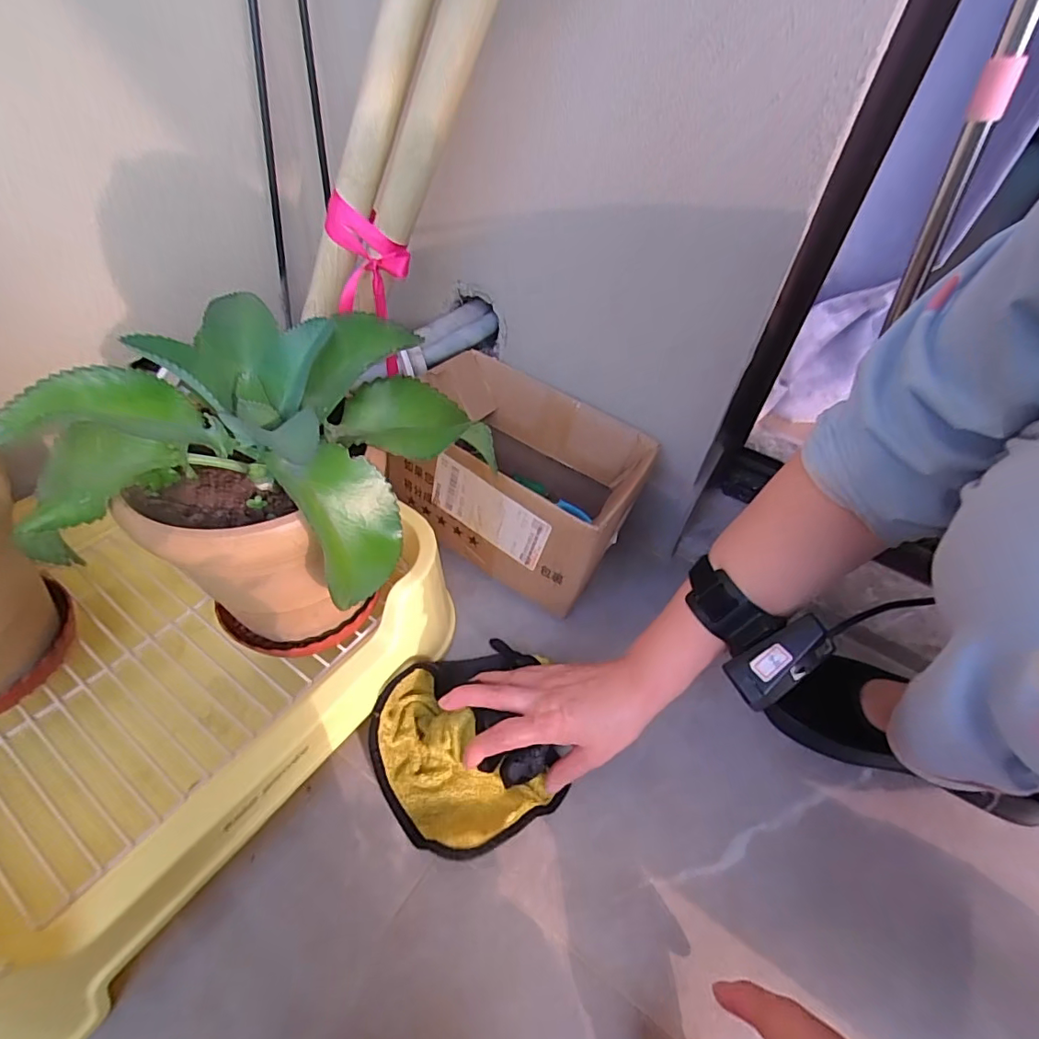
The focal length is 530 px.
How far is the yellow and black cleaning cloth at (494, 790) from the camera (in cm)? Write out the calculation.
Opposite edges: (423, 659), (481, 855)
Real size ≈ 16.8 cm
Size in the image = √((481 - 423)² + (855 - 659)²) = 204 px
Distance = focal length · real size / size in the image = 530 · 16.8 / 204 = 43.6 cm
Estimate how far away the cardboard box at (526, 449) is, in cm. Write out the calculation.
Opposite edges: (421, 378), (643, 488)
Real size ≈ 26.3 cm
Size in the image = √((643 - 421)² + (488 - 378)²) = 248 px
Distance = focal length · real size / size in the image = 530 · 26.3 / 248 = 56.2 cm
